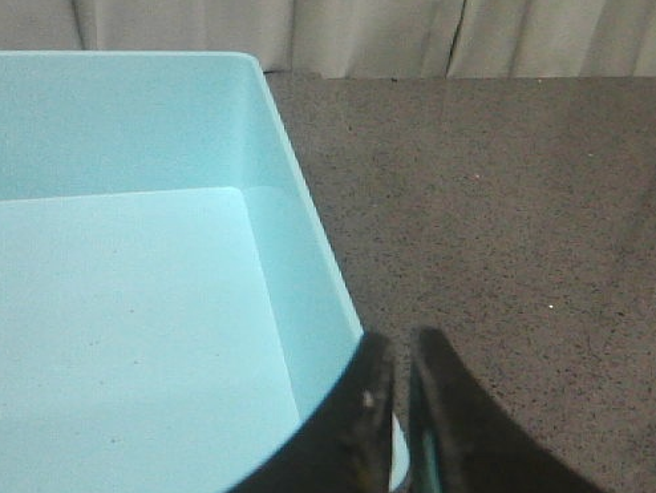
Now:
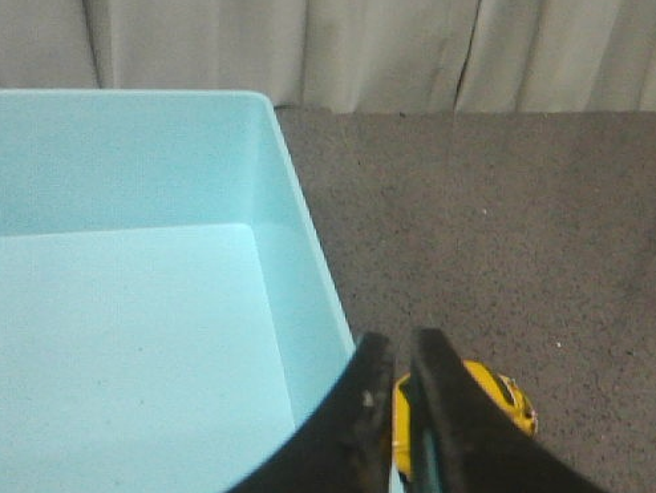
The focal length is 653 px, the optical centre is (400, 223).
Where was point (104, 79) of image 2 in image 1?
[88, 42]
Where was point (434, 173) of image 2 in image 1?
[427, 138]
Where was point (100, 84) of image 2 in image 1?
[83, 46]
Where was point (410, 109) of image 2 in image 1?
[403, 75]
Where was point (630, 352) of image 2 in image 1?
[621, 314]
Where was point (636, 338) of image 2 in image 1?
[628, 299]
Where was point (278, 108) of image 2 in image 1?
[267, 72]
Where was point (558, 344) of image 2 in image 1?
[550, 306]
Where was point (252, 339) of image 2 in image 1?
[244, 302]
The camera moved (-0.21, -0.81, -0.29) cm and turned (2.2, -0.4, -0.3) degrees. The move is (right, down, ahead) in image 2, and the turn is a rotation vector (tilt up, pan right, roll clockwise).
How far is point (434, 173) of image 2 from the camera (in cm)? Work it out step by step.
Same point in image 1: (427, 138)
Lens distortion: small
Without the rotation = (427, 138) rotated by (-2.2, 0.4, 0.3) degrees = (432, 164)
Shift in y = 164 - 173 = -9 px, too small to triangulate
Depth by eye ~ 60.3 cm
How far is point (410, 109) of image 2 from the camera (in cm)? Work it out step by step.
Same point in image 1: (403, 75)
Lens distortion: small
Without the rotation = (403, 75) rotated by (-2.2, 0.4, 0.3) degrees = (408, 101)
Shift in y = 101 - 109 = -8 px, too small to triangulate
Depth by eye ~ 69.6 cm
